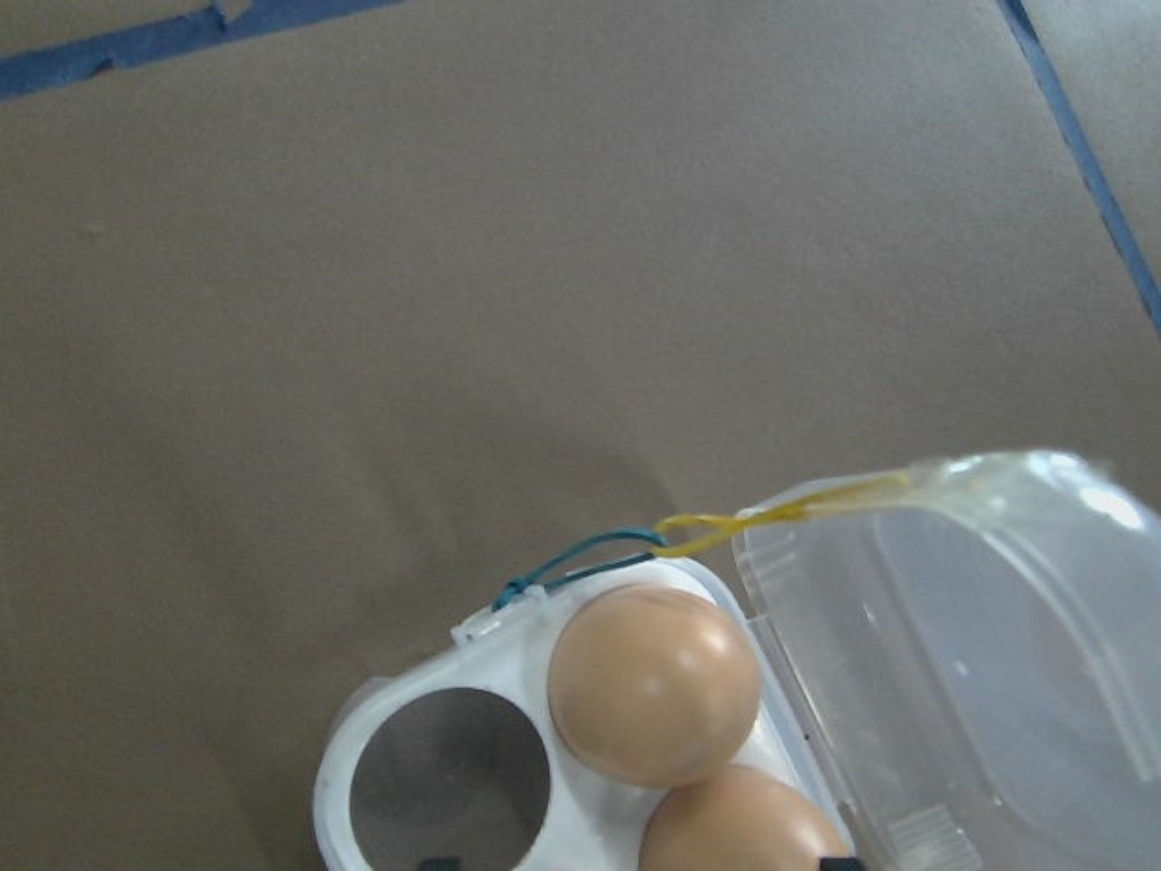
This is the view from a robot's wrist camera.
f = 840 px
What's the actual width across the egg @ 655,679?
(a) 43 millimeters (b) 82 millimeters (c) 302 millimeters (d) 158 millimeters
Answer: (a)
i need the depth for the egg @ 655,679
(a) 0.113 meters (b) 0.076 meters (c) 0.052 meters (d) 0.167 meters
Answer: (d)
